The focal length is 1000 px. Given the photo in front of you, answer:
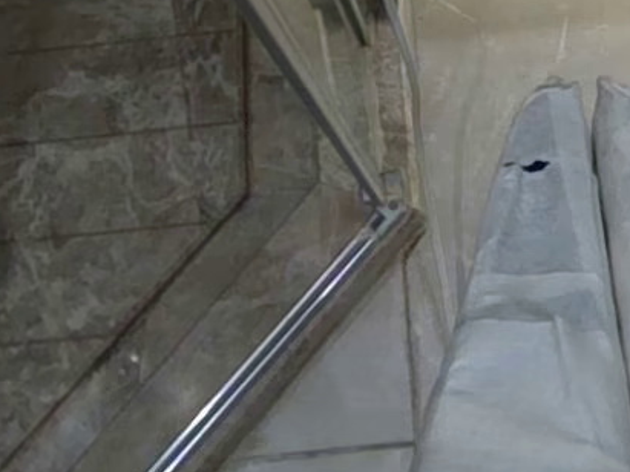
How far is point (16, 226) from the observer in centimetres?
79.2

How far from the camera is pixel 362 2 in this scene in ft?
2.456

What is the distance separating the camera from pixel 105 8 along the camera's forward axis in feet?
2.690

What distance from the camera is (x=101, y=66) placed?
81.0cm

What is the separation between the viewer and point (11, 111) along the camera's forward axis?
32.04 inches

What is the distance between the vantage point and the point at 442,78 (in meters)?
0.784

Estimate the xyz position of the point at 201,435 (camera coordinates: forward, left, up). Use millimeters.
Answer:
(727, 73, -136)

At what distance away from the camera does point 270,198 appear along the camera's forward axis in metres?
0.764

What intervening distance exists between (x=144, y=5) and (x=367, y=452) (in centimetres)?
38.5

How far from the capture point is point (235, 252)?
75.9cm

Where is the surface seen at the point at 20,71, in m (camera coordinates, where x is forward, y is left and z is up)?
(0.820, 0.221, 0.129)

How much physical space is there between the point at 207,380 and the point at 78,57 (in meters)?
0.273

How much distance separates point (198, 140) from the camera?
2.569 ft

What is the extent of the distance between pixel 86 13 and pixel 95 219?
0.552ft

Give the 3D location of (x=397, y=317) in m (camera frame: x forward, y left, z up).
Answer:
(0.749, -0.063, -0.060)
